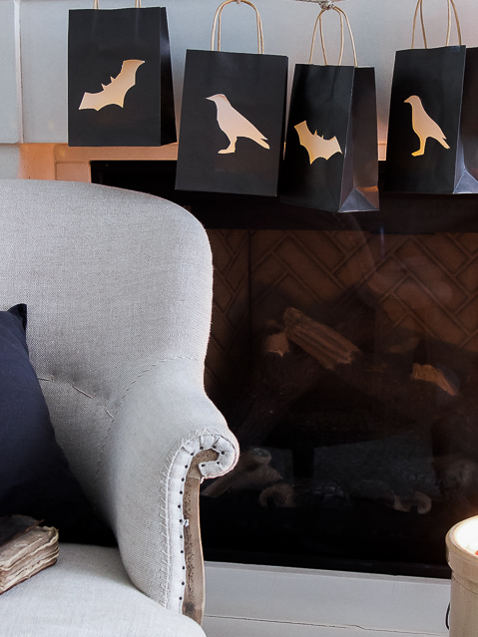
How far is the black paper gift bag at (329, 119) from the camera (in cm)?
145.2
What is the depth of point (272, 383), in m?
1.85
